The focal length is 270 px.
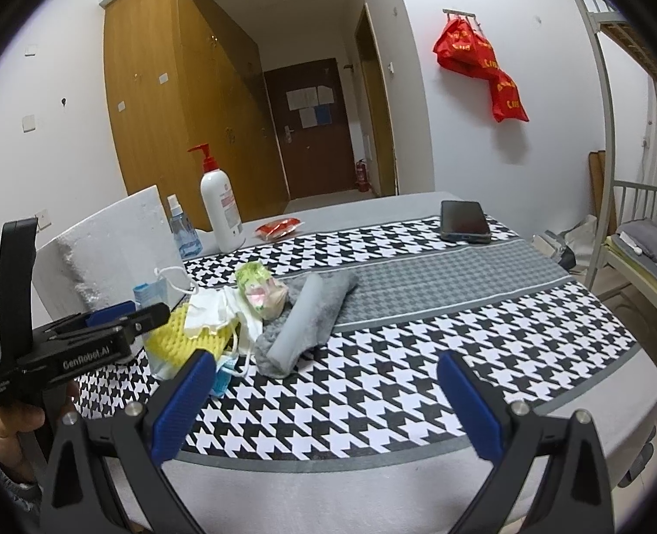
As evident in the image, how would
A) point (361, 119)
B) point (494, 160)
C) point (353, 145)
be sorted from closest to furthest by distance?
1. point (494, 160)
2. point (361, 119)
3. point (353, 145)

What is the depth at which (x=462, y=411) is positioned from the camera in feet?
0.258

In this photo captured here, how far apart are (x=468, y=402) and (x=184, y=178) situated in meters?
1.650

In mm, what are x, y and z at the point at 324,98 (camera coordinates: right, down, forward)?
(-49, -2390, 3249)

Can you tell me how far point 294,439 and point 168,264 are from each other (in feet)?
0.919

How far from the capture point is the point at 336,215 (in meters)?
0.515

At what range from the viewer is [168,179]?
133.7 centimetres

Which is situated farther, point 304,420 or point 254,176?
point 254,176

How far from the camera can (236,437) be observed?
0.149m

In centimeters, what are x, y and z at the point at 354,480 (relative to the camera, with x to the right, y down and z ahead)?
(1.5, 12.1, 11.5)

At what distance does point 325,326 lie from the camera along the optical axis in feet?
0.731

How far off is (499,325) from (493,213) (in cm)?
143.3

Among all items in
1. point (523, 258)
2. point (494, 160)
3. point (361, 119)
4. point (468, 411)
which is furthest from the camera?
point (361, 119)

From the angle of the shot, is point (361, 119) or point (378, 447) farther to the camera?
point (361, 119)

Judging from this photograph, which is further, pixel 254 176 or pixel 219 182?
pixel 254 176

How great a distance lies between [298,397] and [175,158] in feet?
5.195

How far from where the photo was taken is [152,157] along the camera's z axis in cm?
125.9

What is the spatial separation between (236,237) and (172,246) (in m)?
0.142

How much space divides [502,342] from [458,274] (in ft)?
0.362

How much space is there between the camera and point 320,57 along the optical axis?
9.599 feet

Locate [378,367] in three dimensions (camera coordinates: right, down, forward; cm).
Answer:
(3.8, 7.6, 18.9)

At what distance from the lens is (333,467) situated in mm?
125

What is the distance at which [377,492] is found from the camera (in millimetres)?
106
